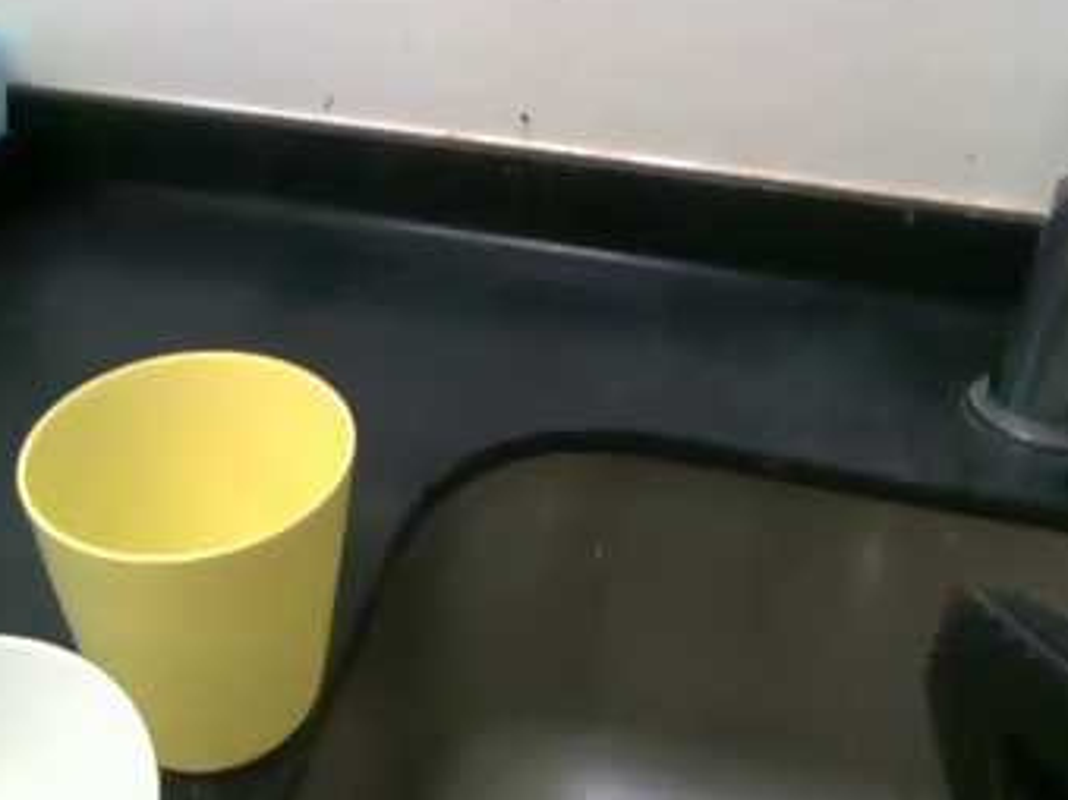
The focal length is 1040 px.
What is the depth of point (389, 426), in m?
0.383
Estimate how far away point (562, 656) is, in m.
0.311
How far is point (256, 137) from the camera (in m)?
0.526
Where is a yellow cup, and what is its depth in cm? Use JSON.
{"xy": [187, 461], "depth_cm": 28.4}
